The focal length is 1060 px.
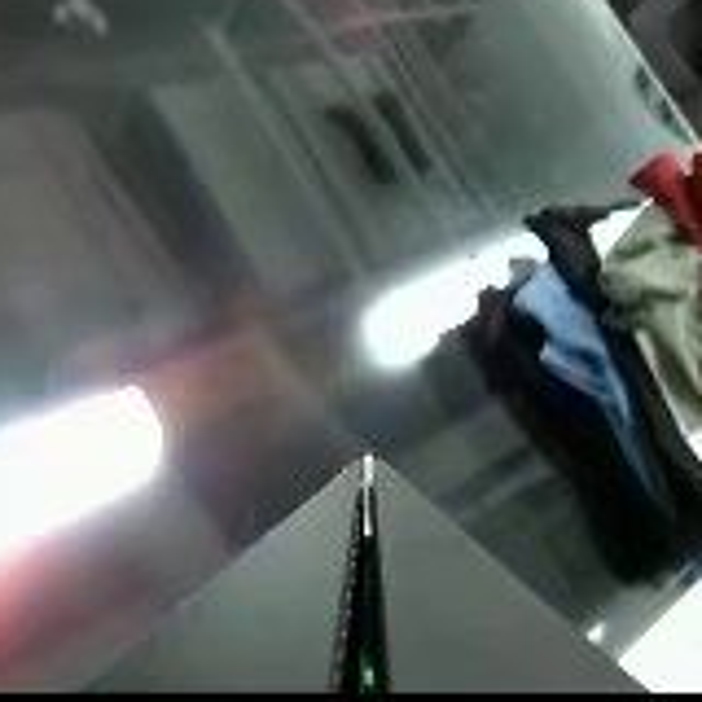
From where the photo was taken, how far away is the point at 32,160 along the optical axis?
68.2 centimetres

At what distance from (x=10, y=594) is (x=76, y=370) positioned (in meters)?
0.140

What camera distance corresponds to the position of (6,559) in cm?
56.4

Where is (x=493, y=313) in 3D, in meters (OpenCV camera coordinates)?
(0.118, -0.031, 0.875)

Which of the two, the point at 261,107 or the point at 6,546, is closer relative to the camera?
the point at 6,546

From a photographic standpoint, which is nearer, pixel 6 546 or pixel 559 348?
pixel 6 546

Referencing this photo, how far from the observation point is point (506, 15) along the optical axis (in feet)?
3.617

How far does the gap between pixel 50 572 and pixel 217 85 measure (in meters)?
0.404

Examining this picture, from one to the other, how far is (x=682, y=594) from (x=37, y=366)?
0.545 metres

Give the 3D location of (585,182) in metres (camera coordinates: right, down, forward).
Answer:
(0.233, -0.168, 1.042)

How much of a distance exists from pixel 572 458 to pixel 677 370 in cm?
12.8

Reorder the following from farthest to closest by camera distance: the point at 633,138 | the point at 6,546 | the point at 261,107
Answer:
the point at 633,138 → the point at 261,107 → the point at 6,546

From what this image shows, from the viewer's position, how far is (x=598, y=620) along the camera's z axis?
31.24 inches

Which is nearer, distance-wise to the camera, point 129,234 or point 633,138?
point 129,234

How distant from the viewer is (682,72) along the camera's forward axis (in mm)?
2015

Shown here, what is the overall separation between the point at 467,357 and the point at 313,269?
14.6 centimetres

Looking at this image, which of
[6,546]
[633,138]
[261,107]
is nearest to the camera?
[6,546]

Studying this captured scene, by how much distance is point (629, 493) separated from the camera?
874 millimetres

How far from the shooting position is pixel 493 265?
0.901 meters

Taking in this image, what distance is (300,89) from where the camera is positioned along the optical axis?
2.828 feet

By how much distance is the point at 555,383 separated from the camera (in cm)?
88.1

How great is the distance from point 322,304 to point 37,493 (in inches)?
10.37

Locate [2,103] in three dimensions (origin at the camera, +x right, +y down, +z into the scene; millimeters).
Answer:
(-228, -162, 689)
